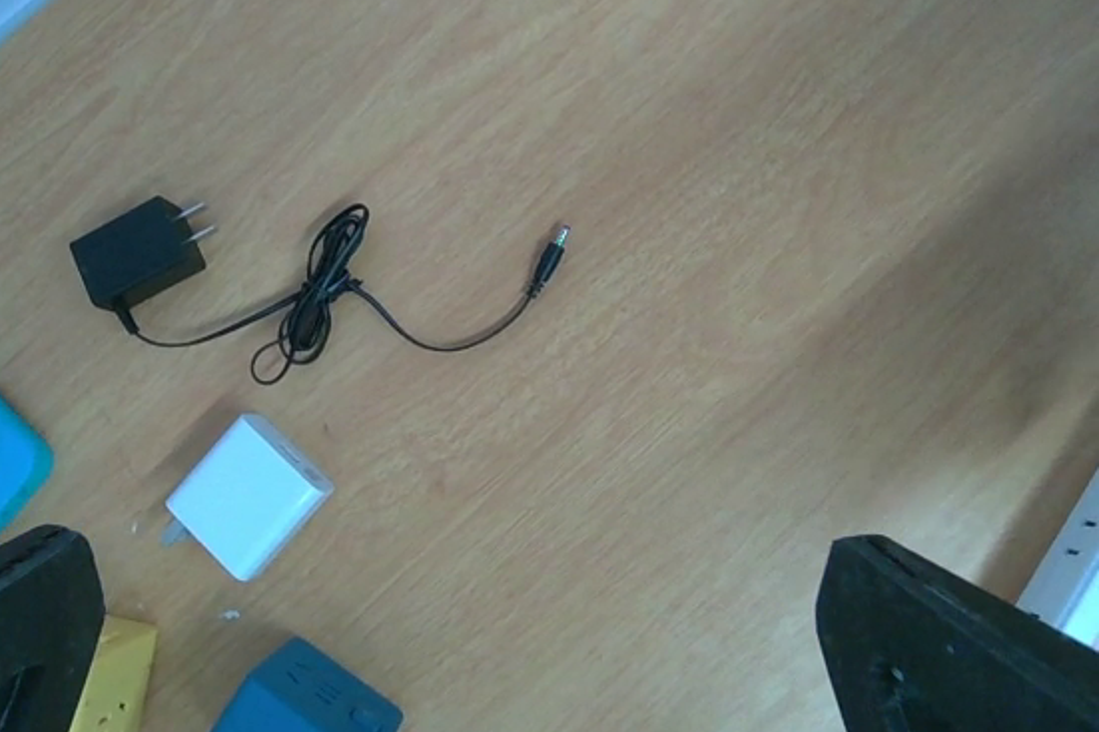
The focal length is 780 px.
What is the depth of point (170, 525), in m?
0.348
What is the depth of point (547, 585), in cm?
33.4
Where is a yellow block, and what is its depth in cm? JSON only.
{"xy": [104, 729], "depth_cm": 31.1}
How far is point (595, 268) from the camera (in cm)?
35.4
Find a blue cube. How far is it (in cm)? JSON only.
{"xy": [304, 729], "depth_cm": 27.9}
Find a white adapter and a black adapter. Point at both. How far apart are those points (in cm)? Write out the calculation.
White adapter: pixel (246, 497), depth ≈ 32.6 cm
Black adapter: pixel (138, 252), depth ≈ 35.4 cm
Offset in the image plane ≈ 11.9 cm
Depth offset = 35.4 − 32.6 = 2.8 cm
Straight-line distance = √(offset in the image plane² + depth offset²) = √(11.9² + 2.8²) = 12.2 cm
